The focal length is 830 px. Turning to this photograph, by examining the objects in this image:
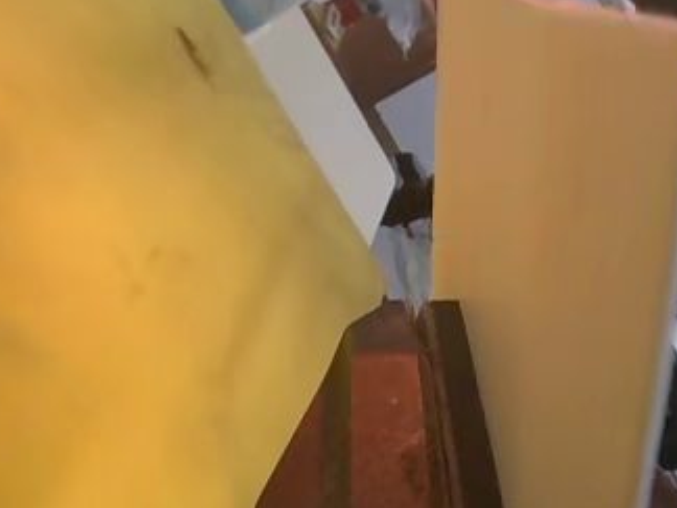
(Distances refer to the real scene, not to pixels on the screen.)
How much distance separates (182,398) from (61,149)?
3.26 inches

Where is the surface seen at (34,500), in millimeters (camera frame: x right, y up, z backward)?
(-65, -53, -179)

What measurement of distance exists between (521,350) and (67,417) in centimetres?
16.3

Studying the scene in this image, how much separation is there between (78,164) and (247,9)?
10.24 inches

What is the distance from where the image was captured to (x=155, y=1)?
38.1cm

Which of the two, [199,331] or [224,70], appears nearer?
[199,331]

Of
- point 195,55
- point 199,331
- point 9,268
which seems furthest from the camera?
point 195,55

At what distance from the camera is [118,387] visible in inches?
8.76

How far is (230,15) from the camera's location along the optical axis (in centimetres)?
48.3

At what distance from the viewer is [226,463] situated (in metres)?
0.25

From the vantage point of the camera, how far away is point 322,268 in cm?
40.7

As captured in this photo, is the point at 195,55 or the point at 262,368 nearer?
the point at 262,368

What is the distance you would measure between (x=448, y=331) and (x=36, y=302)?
0.521 feet

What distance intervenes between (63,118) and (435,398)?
0.721 feet

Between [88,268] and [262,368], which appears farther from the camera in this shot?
[262,368]

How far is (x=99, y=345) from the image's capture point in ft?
0.73

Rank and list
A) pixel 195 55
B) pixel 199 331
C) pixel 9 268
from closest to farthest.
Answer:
pixel 9 268 → pixel 199 331 → pixel 195 55

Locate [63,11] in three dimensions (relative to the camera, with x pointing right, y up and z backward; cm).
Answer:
(-9.7, 8.5, -29.6)

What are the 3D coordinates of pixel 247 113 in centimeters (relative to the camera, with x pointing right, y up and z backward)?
(-4.5, 6.9, -41.6)

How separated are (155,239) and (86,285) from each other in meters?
0.05

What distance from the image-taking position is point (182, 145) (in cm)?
33.0

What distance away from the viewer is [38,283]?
214mm

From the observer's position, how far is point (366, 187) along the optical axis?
59.7cm
